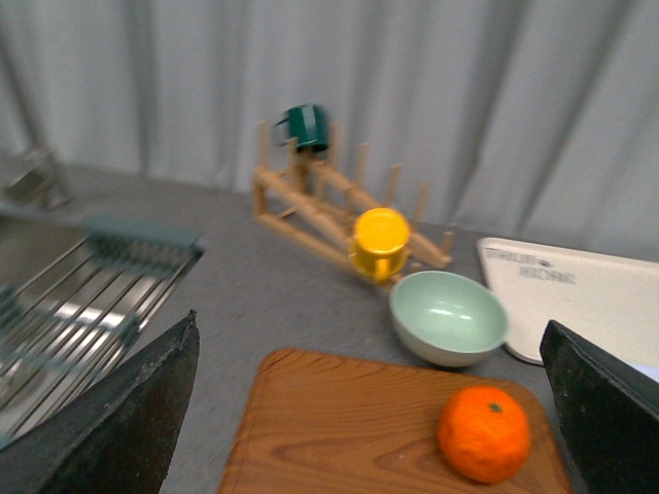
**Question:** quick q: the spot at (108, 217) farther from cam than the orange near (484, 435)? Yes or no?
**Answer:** yes

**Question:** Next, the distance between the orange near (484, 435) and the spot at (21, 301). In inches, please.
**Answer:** approximately 24.0 inches

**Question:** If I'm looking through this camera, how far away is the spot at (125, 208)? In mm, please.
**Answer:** approximately 726 millimetres

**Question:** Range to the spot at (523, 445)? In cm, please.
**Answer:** approximately 33.8 centimetres

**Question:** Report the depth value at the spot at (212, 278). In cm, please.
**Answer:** approximately 58.5 centimetres

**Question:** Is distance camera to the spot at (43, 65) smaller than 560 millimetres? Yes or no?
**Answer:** no

